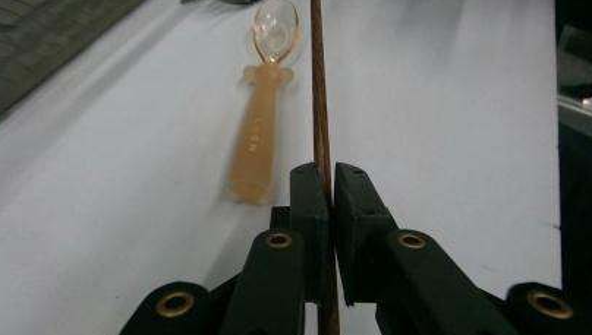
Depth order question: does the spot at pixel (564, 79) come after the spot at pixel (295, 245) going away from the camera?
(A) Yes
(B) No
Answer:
A
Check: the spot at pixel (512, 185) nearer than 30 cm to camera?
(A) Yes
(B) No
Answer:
A
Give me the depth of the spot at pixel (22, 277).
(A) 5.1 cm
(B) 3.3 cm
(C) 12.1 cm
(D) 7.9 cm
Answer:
C
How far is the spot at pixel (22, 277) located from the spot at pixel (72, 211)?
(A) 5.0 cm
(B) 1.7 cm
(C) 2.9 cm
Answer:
C
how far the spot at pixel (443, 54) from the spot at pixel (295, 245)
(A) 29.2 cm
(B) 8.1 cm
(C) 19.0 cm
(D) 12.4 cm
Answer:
C
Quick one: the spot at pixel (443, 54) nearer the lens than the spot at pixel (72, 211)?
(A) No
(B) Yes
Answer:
A
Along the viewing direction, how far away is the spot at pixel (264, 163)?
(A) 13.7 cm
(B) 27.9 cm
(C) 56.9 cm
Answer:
A
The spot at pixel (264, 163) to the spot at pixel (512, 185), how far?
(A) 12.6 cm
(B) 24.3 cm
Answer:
A
